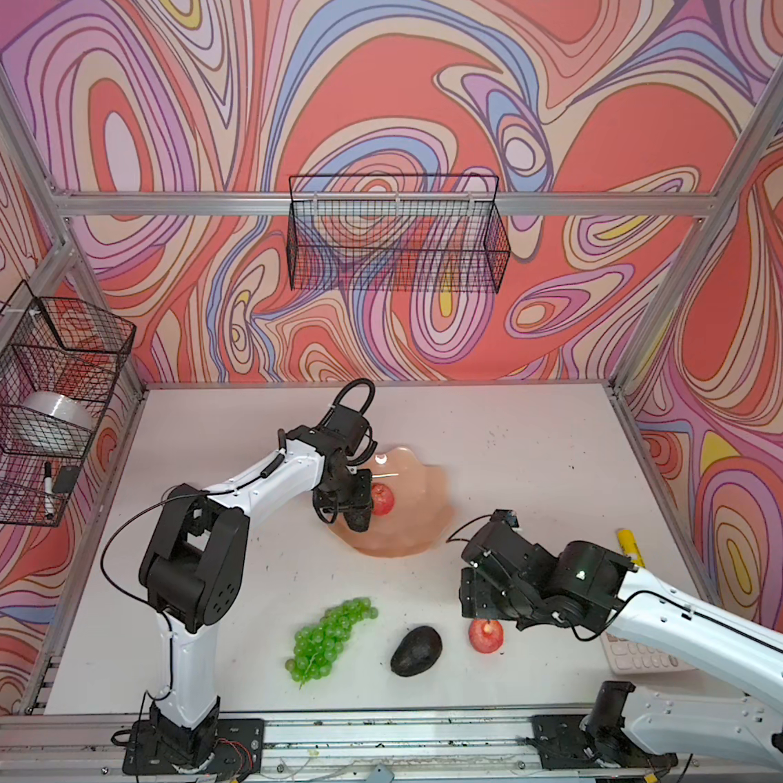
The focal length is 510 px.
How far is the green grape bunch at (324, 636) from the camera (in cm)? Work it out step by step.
Physical span: about 16.1 cm
Edge pixels: (291, 675), (357, 597)
Span in pixels = sqrt((357 - 291)^2 + (675 - 597)^2) = 102 px
Distance from the camera = focal length * physical span / span in pixels = 510 * 16.1 / 102 = 80.5 cm
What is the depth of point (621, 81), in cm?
80.7
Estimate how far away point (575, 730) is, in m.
0.76
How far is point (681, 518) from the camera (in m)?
1.06
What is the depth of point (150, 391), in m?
1.25
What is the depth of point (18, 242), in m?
0.85
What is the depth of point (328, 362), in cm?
123.1
